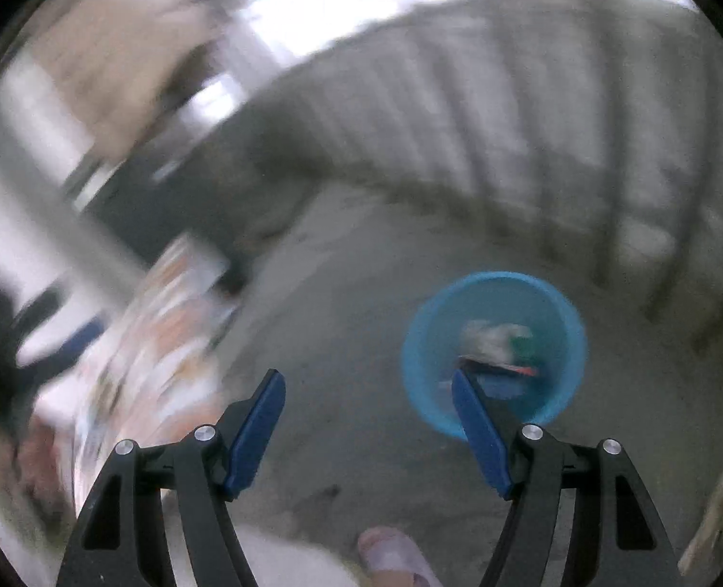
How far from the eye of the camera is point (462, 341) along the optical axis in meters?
0.473

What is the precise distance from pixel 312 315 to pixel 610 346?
820 millimetres

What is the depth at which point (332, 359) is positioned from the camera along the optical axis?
0.781 metres

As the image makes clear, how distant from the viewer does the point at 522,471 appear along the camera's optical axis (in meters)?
0.059

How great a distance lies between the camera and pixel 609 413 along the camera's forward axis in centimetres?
37.7

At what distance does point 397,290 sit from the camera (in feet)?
2.669

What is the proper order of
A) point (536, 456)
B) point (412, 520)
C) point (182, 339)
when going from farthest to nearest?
point (412, 520)
point (182, 339)
point (536, 456)

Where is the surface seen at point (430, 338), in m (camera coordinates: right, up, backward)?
(0.108, -0.071, -0.453)

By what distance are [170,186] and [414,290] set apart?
107.1 centimetres

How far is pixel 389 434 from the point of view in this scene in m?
0.590

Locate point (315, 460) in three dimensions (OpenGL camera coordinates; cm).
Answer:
(-11.3, -40.2, -62.5)

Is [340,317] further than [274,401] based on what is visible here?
Yes

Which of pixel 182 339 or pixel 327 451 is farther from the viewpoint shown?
pixel 327 451

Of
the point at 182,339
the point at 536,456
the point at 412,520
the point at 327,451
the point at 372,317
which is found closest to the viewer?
the point at 536,456

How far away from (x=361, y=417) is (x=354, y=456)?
0.306 feet

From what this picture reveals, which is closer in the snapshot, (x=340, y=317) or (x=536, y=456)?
(x=536, y=456)

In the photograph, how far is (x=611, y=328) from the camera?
0.460 metres

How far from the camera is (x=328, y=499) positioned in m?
0.551

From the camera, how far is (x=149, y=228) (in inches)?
37.83

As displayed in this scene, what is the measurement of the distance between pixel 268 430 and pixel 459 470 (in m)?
0.533

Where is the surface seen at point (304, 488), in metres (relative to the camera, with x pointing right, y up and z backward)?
(-0.139, -0.466, -0.587)

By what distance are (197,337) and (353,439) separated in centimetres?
45.5

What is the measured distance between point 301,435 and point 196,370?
503 mm
